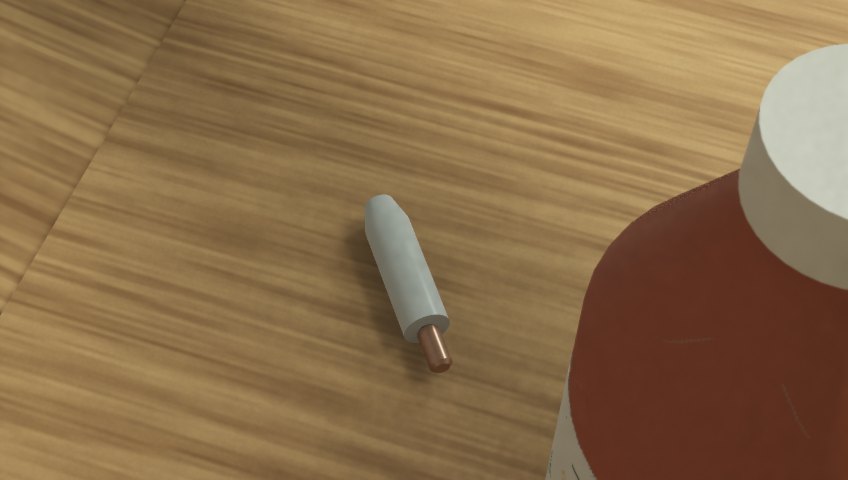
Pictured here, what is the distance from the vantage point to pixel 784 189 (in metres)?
0.187

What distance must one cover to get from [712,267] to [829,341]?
0.060 ft

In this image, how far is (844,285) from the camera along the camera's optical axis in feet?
0.631

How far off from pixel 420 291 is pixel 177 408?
6.1 centimetres

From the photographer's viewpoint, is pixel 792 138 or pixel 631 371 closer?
pixel 792 138

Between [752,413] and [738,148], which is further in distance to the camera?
[738,148]

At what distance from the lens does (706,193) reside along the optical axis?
22.0 centimetres

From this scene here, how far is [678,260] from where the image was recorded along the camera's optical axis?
0.705ft

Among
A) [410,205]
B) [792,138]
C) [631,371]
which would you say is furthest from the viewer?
[410,205]

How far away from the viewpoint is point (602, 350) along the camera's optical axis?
0.736 feet

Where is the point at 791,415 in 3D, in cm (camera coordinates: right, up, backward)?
(4.9, -2.3, -20.5)

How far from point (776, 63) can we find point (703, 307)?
0.734 ft

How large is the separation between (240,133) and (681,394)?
0.680 feet

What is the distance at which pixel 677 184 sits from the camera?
392 millimetres

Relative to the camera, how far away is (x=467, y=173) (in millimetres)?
391

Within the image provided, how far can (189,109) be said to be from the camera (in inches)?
15.77

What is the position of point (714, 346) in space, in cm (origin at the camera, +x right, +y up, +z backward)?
(3.9, -1.4, -20.8)

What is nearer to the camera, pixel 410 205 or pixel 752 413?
pixel 752 413

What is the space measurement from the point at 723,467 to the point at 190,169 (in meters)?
0.209

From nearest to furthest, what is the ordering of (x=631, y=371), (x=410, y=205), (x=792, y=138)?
(x=792, y=138)
(x=631, y=371)
(x=410, y=205)

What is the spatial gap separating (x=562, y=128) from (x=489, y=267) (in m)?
0.049

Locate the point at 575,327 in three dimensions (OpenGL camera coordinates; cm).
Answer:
(3.6, -2.1, -36.5)

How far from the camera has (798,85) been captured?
19.5 cm
